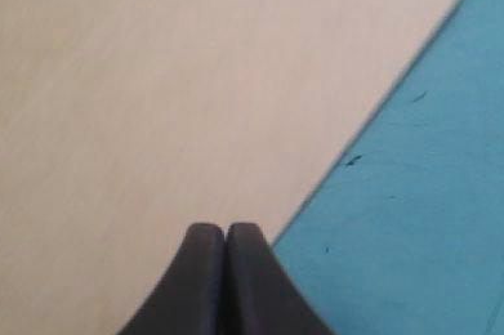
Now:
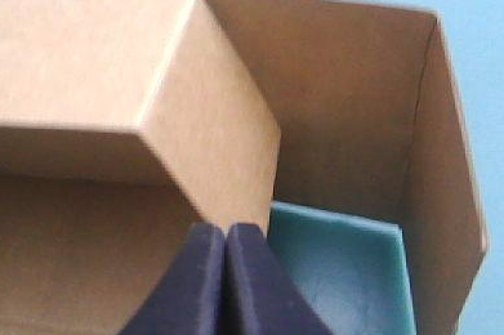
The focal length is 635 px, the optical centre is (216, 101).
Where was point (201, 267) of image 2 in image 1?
on the gripper
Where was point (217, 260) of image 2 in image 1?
on the gripper
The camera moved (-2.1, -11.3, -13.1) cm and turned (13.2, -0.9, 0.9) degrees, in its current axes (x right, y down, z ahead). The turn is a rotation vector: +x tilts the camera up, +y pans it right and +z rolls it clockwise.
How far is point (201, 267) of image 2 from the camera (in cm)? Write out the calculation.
In image 1: it moves with the camera, so can't triangulate
Estimated depth ≈ 9.9 cm
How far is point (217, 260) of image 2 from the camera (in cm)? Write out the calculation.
In image 1: it moves with the camera, so can't triangulate
Estimated depth ≈ 10.2 cm
